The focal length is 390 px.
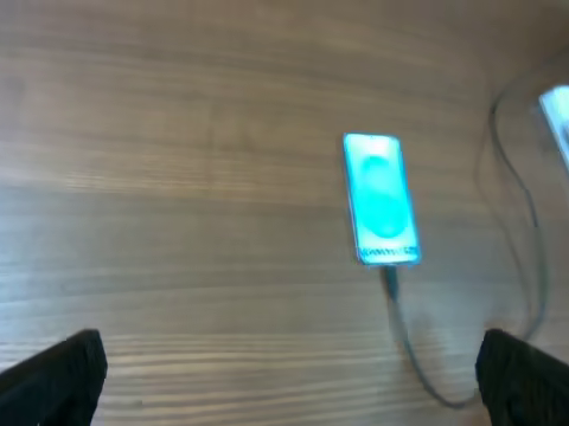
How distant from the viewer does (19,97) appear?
33.5 centimetres

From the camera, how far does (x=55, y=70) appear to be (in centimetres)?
35.1

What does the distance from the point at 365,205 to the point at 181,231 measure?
0.614ft

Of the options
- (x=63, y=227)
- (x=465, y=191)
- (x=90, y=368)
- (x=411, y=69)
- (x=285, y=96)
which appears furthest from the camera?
(x=411, y=69)

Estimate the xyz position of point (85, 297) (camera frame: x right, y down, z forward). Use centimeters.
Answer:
(-15.6, 6.7, 30.4)

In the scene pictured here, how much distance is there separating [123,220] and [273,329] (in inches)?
6.31

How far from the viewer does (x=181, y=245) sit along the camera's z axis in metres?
0.339

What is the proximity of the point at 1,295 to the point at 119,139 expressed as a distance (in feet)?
0.508

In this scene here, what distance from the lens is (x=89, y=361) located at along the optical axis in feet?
0.290

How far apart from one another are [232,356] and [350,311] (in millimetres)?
119

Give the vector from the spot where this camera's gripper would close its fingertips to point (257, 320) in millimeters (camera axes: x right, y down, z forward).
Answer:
(-25, 61, 245)

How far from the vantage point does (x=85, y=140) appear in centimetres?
34.1

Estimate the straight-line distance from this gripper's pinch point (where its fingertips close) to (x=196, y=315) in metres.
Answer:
0.248

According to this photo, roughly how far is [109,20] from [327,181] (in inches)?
10.67

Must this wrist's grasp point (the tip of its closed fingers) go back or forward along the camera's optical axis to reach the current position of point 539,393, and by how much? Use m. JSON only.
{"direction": "back", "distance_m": 0.023}

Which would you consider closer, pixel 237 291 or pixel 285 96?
pixel 237 291

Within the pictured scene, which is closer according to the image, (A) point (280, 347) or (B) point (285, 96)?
(A) point (280, 347)

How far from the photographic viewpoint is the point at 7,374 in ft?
0.229

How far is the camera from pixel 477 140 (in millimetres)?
495

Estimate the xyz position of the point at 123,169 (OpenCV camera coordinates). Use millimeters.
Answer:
(-142, -38, 344)

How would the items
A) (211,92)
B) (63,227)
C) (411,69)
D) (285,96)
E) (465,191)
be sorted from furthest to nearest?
(411,69) → (465,191) → (285,96) → (211,92) → (63,227)

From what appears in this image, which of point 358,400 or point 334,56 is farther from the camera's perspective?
point 334,56

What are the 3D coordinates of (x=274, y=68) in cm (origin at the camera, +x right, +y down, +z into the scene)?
(-1.1, -16.2, 42.8)

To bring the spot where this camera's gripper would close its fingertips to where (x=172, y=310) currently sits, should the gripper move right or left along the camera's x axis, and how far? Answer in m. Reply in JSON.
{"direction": "left", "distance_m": 0.094}

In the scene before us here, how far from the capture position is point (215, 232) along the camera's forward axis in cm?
35.2

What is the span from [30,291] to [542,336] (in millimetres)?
518

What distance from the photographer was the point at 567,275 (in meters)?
0.473
